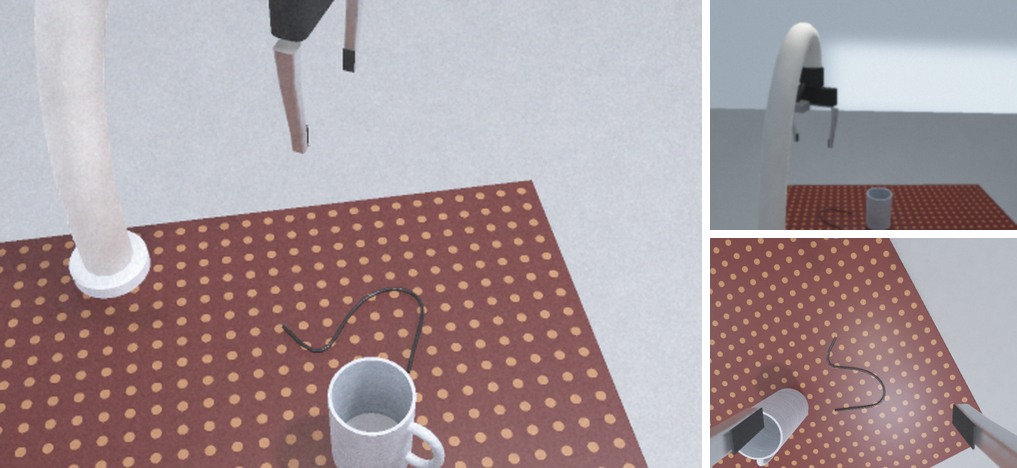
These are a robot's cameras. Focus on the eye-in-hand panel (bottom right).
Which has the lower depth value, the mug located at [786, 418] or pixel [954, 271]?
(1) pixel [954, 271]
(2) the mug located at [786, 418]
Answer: 2
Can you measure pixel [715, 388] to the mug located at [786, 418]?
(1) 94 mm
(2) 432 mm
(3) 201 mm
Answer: 3
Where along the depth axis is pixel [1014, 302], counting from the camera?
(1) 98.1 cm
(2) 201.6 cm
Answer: 1
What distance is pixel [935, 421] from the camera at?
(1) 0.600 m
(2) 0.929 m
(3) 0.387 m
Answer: 3
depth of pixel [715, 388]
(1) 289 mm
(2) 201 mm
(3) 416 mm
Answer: 3
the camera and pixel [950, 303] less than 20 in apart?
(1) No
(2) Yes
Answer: 1
